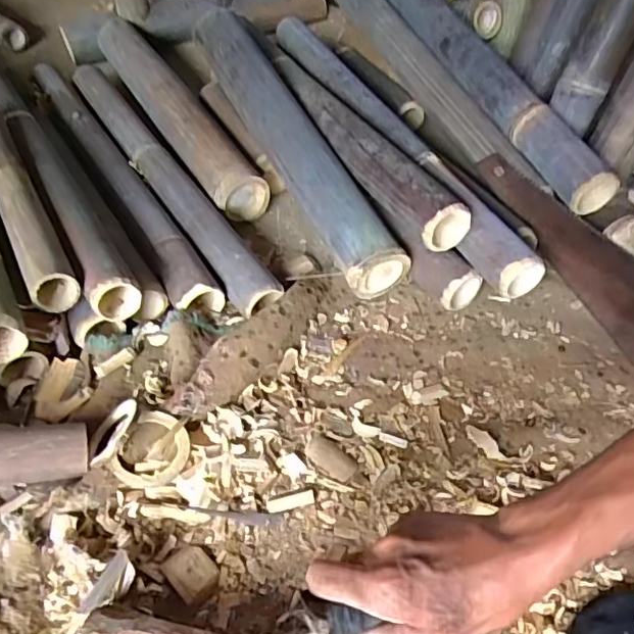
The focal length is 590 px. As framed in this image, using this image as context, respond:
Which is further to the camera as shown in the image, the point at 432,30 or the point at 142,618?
the point at 432,30

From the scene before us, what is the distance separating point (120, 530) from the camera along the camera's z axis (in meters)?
0.521

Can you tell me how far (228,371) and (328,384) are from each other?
11.1 cm

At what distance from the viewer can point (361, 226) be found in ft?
2.301

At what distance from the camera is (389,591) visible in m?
0.358

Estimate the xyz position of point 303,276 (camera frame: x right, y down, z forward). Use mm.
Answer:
(-17, -51, 744)

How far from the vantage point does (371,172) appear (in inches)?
28.91

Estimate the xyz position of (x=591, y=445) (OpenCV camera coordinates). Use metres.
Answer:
(0.278, 0.131, 0.597)

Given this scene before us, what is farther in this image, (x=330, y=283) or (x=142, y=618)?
(x=330, y=283)

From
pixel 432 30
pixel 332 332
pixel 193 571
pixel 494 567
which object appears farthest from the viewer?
pixel 432 30

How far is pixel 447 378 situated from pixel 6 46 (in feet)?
3.591

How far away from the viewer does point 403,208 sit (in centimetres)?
69.4

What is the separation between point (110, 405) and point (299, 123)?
0.448 m

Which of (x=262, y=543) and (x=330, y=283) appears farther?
(x=330, y=283)

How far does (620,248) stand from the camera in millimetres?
734

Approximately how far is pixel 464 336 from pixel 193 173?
44.5 centimetres

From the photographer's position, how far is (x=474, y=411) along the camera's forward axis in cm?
62.5

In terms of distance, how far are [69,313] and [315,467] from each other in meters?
0.319

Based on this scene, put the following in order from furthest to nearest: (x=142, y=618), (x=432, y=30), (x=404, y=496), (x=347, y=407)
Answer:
(x=432, y=30)
(x=347, y=407)
(x=404, y=496)
(x=142, y=618)

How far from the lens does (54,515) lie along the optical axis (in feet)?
1.713

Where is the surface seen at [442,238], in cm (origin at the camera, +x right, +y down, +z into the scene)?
(14.3, -8.9, 68.2)

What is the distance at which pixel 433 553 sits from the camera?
1.231 ft

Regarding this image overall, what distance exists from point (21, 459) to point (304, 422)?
0.268m
